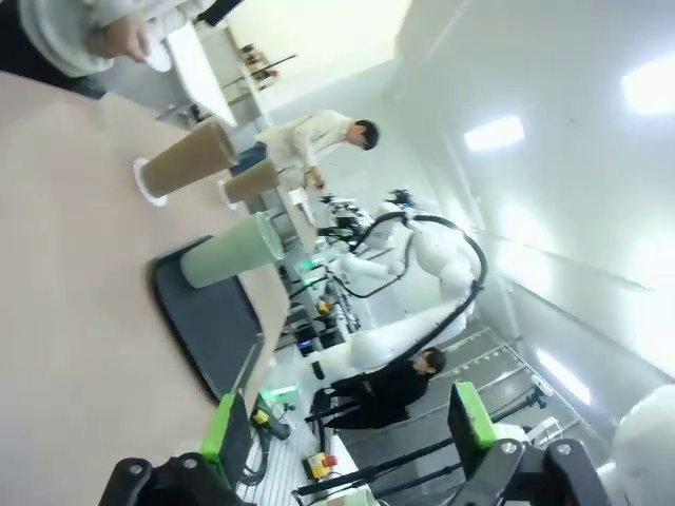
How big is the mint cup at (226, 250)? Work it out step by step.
Real span: about 17.5 cm
Opposite edges: (181, 267), (276, 233)
Span in pixels = sqrt((276 - 181)^2 + (267 - 233)^2) = 101 px
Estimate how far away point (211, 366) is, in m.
0.56
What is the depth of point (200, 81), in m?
1.35
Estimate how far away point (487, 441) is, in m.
0.10
